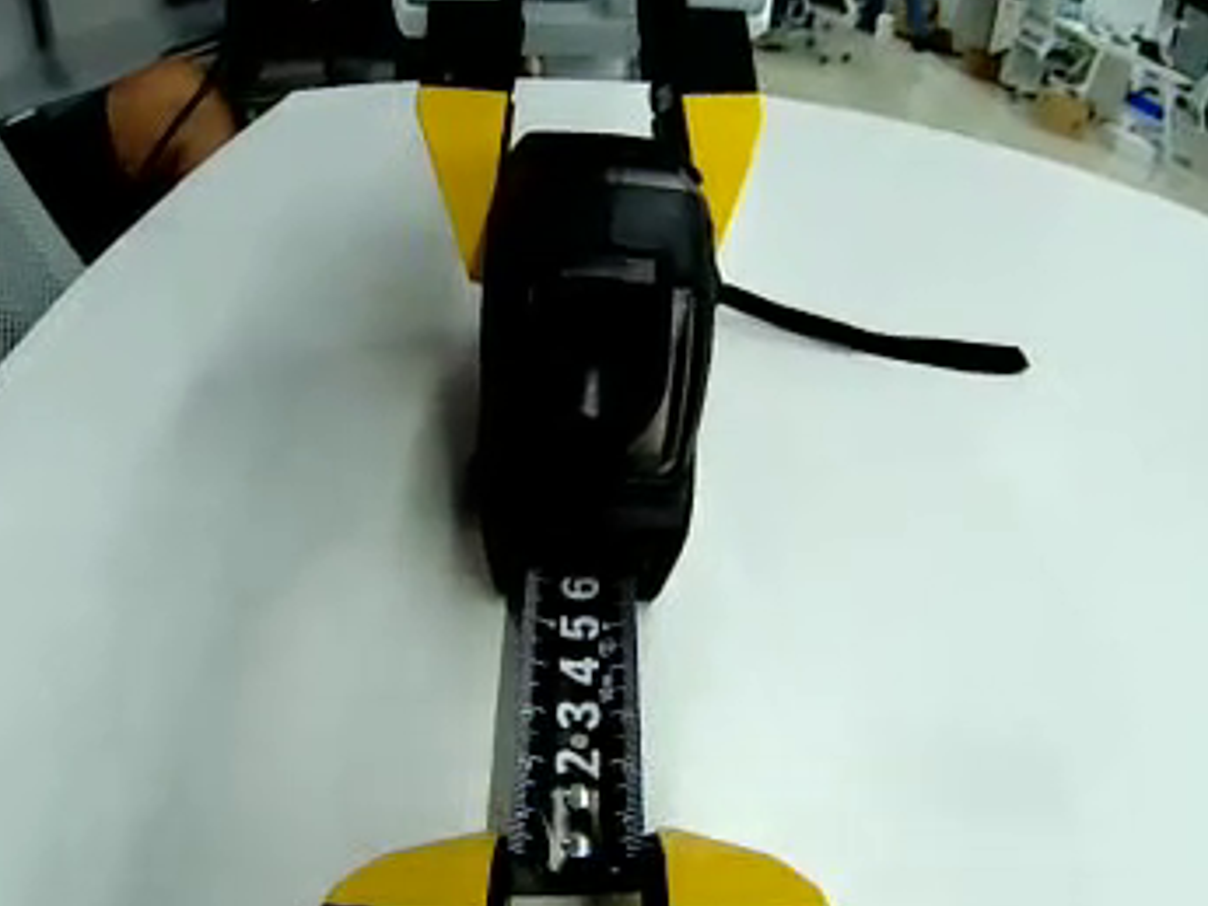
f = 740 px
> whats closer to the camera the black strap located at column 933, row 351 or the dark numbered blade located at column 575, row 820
the dark numbered blade
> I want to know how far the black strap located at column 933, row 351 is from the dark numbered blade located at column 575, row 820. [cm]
about 21.0 centimetres
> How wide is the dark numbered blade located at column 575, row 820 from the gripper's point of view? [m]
about 0.022 metres
